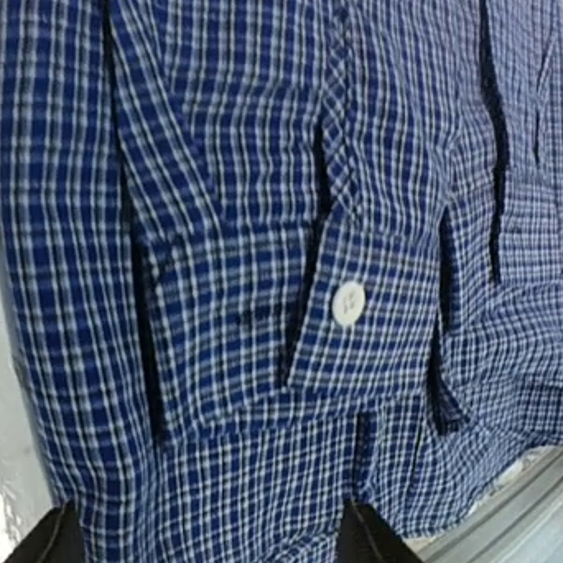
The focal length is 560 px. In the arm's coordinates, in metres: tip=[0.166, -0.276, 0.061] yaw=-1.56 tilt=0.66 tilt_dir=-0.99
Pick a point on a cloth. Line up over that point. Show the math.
Cloth: at (285, 165)
Spot straight below the gripper: (121, 455)
Gap right in the picture ~ 0.051 m
Gap up in the picture ~ 0.068 m
Picture right, in the arm's axes = (cos(yaw), sin(yaw)) = (cos(-1.56), sin(-1.56)) = (0.011, -1.000)
Picture up, in the arm's axes = (-sin(yaw), cos(yaw)) = (1.000, 0.011)
Move = gap right * picture right + gap up * picture up = 0.051 * (0.011, -1.000) + 0.068 * (1.000, 0.011) = (0.069, -0.050) m
New position = tip + move = (0.166, -0.276) + (0.069, -0.050) = (0.235, -0.326) m
Distance to move = sqrt(0.069**2 + (-0.050)**2) = 0.085 m
Lined up already (within 0.02 m)? 0.085 >= 0.02, so no
